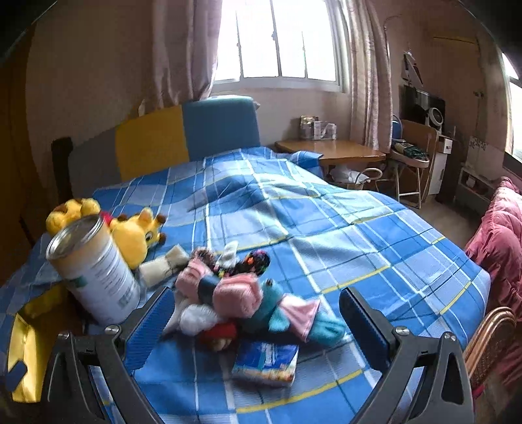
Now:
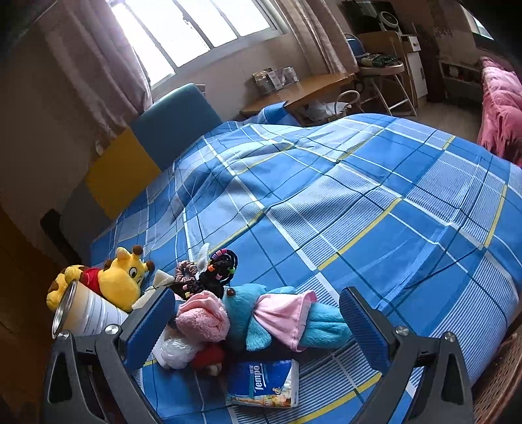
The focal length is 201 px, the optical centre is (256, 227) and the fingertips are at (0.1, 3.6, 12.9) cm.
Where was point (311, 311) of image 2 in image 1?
[317, 315]
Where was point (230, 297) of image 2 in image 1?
[268, 286]
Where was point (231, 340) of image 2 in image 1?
[250, 321]
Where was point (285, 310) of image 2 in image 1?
[304, 307]
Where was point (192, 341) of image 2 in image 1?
[218, 313]
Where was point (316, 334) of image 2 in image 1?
[321, 331]
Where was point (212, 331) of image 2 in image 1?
[249, 306]
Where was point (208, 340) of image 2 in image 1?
[240, 313]
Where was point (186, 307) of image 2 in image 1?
[230, 281]
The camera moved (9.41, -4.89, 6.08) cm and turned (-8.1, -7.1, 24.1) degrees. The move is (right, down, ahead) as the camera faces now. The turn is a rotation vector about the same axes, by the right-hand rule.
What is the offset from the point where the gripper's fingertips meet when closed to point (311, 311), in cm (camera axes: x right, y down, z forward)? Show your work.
Same point in image 1: (317, 315)
Lens distortion: noticeable, but triangulation still works here
Without the rotation = (317, 315) rotated by (8.1, 7.1, -24.1) degrees = (367, 250)
Parallax in y = 250 - 311 = -61 px
Pixels from centre = 250 - 227 = 23 px
Depth = (focal length * move down - pixels from centre * move ahead) / parallax = (201 * (-4.89) - 23 * 6.08) / (-61) = (-982.89 - 139.84) / (-61) = -1122.73 / (-61) = 18.4 cm
Right of the camera ~ 5.5 cm
Down from the camera ~ 8.4 cm
Offset = (right, down, depth) - fingertips = (5.5, 8.4, 18.4) - (0.1, 3.6, 12.9) = (5.4, 4.8, 5.5) cm
Between the fingers? no
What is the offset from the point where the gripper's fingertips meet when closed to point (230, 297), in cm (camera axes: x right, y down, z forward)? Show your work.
Same point in image 1: (268, 286)
Lens distortion: small
Without the rotation = (268, 286) rotated by (8.1, 7.1, -24.1) degrees = (309, 243)
Parallax in x = 309 - 230 = 79 px
Pixels from centre = 309 - 256 = 53 px
Depth = (focal length * move right - pixels from centre * move ahead) / parallax = (201 * 9.41 - 53 * 6.08) / 79 = (1891.41 - 322.24) / 79 = 1569.17 / 79 = 19.9 cm
Right of the camera ~ -2.7 cm
Down from the camera ~ 7.3 cm
Offset = (right, down, depth) - fingertips = (-2.7, 7.3, 19.9) - (0.1, 3.6, 12.9) = (-2.8, 3.7, 7.0) cm
Between the fingers? no
